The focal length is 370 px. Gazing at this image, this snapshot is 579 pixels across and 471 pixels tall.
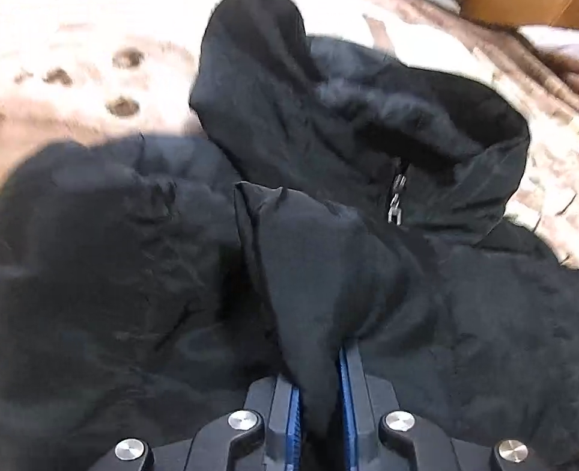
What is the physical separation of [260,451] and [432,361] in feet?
0.418

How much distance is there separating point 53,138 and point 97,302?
172 millimetres

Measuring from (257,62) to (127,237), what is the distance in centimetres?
17.7

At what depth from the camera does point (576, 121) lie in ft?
2.132

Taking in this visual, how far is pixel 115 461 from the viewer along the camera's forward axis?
60mm

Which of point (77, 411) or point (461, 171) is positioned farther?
point (461, 171)

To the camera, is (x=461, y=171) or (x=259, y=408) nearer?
(x=259, y=408)

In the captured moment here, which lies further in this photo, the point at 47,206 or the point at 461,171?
the point at 461,171

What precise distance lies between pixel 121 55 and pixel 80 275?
0.282m

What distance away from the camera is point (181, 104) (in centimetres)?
30.7

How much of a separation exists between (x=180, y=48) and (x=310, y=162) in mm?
236

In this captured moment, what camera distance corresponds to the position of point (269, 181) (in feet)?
0.757

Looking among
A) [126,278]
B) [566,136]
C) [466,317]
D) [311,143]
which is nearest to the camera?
[126,278]

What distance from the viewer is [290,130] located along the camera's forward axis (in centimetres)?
24.6

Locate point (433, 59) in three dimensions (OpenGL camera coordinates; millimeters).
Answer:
(264, 334, -602)

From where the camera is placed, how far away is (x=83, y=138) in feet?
0.802

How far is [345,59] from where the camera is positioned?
0.347m

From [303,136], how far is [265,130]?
26 millimetres

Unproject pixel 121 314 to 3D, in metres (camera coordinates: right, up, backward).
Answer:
(-0.070, -0.032, -0.140)

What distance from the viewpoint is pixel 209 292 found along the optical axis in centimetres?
15.2

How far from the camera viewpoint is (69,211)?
0.141m

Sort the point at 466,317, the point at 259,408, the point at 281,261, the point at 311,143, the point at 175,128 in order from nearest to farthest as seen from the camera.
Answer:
the point at 259,408
the point at 281,261
the point at 466,317
the point at 311,143
the point at 175,128

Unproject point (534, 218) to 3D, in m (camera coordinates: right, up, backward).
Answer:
(0.321, 0.026, -0.412)
